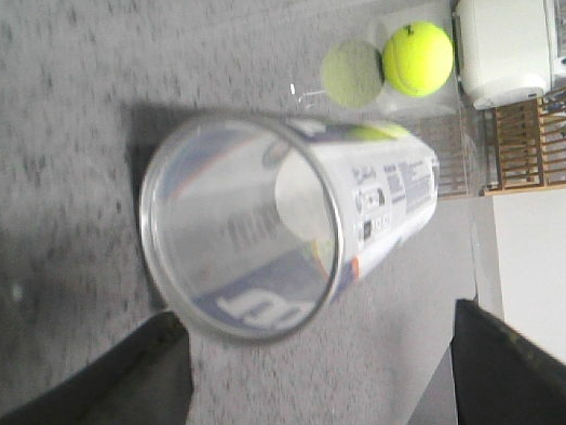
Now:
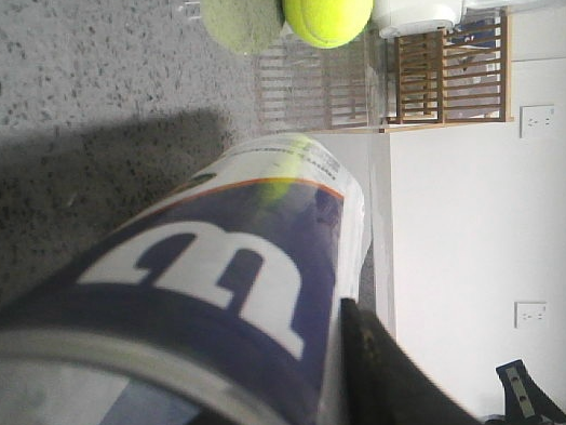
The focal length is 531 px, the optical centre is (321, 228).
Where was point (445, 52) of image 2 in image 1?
[542, 120]
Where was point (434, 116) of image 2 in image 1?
[536, 180]
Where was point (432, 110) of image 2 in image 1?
[534, 176]
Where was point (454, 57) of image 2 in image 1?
[551, 124]
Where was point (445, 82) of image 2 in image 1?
[544, 148]
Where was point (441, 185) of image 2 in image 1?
[550, 250]
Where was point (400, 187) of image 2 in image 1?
[507, 254]
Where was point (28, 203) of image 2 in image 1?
hidden
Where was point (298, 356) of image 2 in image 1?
moved
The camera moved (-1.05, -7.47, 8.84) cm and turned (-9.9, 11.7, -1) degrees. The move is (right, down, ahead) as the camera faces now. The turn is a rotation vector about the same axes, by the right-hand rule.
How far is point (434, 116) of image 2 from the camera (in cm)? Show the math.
Match in image 1: (536, 180)
Lens distortion: small
Corrected for the turn = (536, 180) rotated by (9.9, -11.7, 1) degrees = (424, 93)
Shift in y = 93 - 116 = -23 px
Pixels from centre = 93 - 228 = -135 px
Depth = (focal length * move down - pixels from centre * move ahead) / shift = (531 * (-7.47) - (-135) * 8.84) / (-23) = (-3966.57 - (-1193.4)) / (-23) = -2773.17 / (-23) = 120.6 cm
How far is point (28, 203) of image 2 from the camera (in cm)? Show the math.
Match in image 1: hidden, so can't triangulate
Depth: about 13.1 cm
